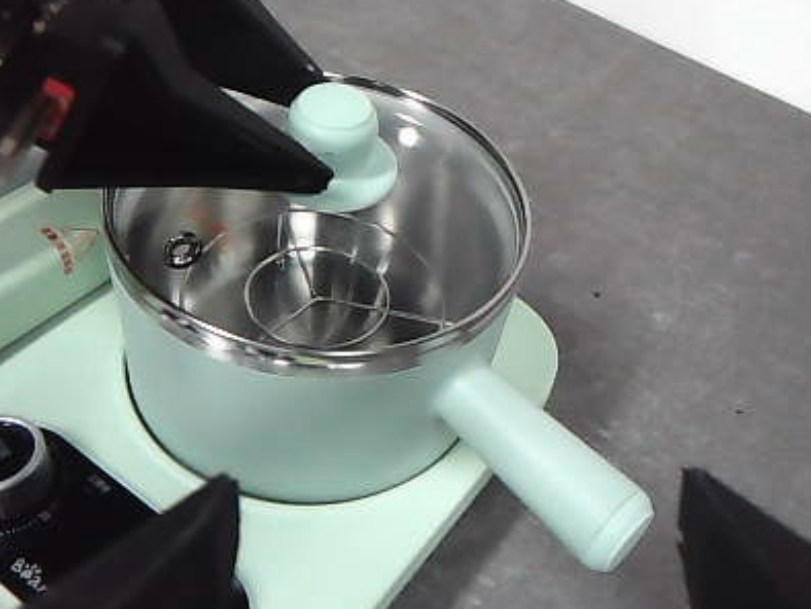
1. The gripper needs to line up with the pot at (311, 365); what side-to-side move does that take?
48 millimeters to the left.
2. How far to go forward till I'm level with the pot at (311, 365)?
162 millimeters.
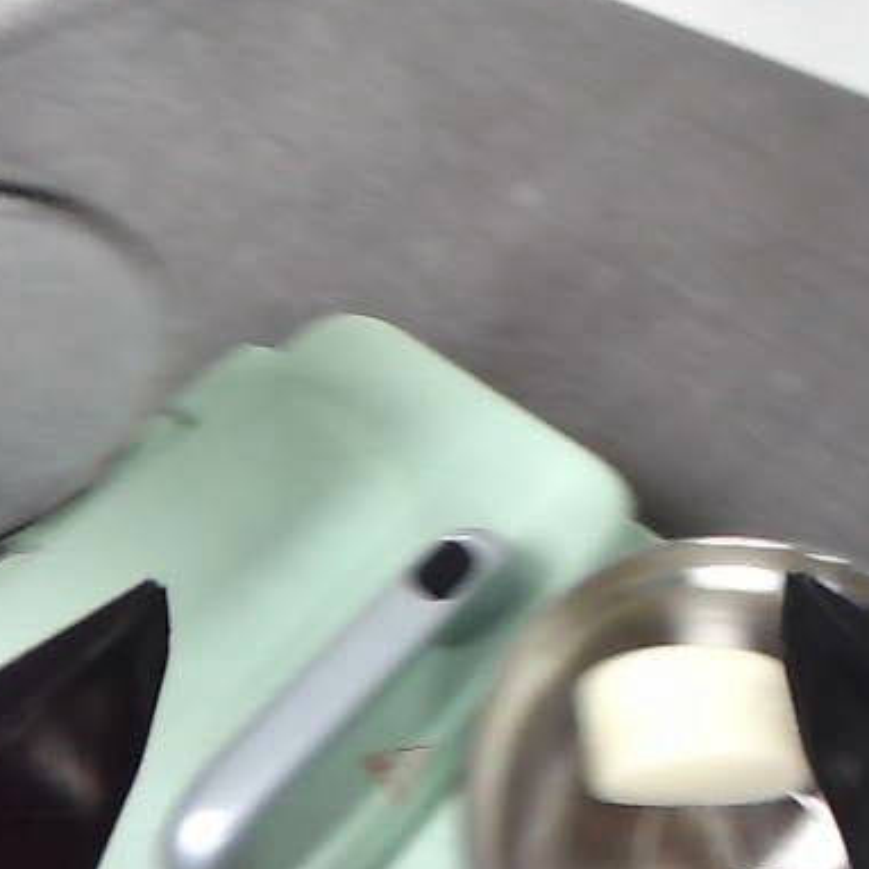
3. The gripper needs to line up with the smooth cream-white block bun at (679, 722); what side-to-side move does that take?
56 millimeters to the right.
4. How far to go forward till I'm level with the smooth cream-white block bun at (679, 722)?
123 millimeters.
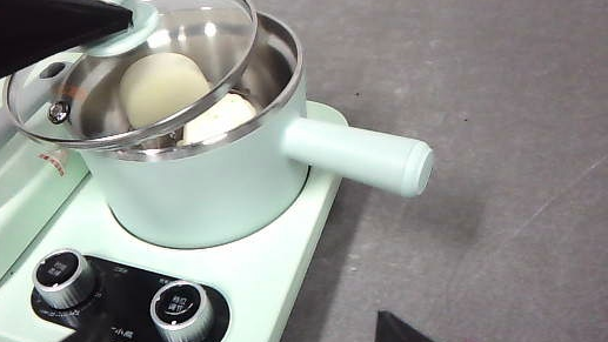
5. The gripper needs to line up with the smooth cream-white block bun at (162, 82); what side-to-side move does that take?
54 millimeters to the left.
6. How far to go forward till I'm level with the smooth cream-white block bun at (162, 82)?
263 millimeters.
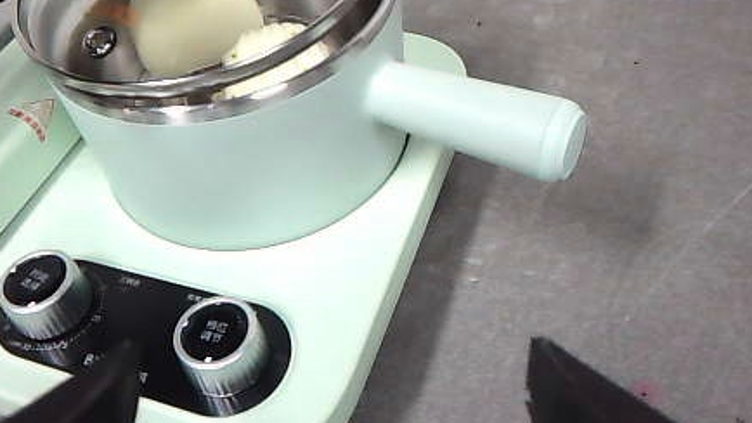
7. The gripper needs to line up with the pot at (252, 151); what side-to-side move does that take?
30 millimeters to the left.
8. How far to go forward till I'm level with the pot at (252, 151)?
180 millimeters.
